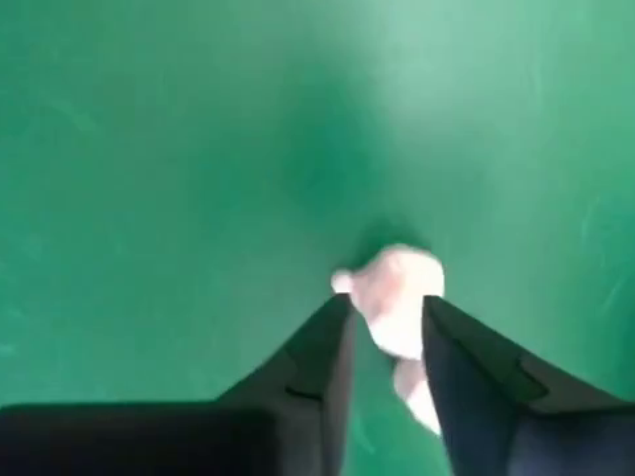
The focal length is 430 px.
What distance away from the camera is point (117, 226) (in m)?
0.155

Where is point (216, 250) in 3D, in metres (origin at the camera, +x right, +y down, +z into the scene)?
(-0.036, 0.005, 0.157)

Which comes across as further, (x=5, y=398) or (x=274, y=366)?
(x=5, y=398)

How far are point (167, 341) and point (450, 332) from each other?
123 millimetres

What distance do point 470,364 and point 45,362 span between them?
0.170 meters

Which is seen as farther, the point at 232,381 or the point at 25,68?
the point at 232,381

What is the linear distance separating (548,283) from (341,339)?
113 millimetres

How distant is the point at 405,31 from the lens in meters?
0.131

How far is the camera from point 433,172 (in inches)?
5.70

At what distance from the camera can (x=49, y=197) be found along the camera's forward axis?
0.153 metres

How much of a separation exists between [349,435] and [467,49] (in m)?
0.156

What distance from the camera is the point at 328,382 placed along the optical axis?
6.3 centimetres

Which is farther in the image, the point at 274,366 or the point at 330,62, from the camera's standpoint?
the point at 330,62

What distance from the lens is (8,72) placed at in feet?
0.460

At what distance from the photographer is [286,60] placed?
0.445 ft

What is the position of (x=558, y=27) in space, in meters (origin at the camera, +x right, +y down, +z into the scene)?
(0.076, -0.066, 0.129)

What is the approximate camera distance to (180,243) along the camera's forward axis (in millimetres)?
157
